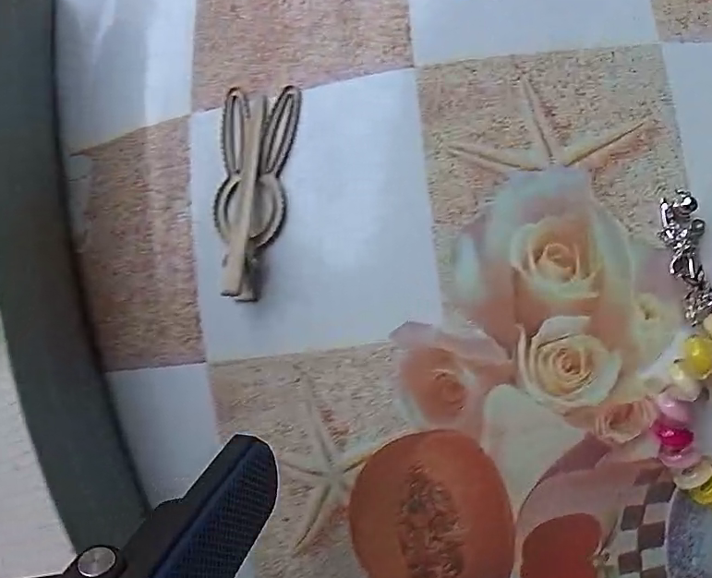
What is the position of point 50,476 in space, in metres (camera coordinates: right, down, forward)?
(-0.076, 0.043, 0.117)

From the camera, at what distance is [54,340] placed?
0.451 feet

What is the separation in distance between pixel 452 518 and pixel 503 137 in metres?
0.093

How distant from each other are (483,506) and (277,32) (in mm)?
134

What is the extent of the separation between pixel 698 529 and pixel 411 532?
0.073 meters

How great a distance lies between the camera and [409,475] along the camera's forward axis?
0.437 feet

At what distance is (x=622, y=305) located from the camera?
121mm

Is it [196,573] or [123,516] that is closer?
[196,573]

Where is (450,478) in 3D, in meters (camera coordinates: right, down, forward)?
(0.021, 0.046, 0.131)

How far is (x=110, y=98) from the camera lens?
157 millimetres

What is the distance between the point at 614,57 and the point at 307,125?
0.080 meters

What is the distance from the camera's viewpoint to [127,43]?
156 mm

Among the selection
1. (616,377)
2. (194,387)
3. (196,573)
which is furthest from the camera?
(194,387)

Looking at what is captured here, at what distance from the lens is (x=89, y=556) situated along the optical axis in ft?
0.250

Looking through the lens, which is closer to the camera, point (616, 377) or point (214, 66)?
point (616, 377)

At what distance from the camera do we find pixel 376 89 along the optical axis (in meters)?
0.137

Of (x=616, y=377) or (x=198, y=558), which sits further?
(x=616, y=377)

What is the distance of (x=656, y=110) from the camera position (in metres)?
0.120

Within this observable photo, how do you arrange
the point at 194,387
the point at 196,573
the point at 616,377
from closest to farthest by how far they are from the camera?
the point at 196,573, the point at 616,377, the point at 194,387

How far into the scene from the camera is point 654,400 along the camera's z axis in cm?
11.9

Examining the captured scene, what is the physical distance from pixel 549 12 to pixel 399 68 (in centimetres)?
4.1

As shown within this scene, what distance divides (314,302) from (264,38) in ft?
0.240

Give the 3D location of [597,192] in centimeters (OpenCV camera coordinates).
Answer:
(5.6, -2.3, 12.3)
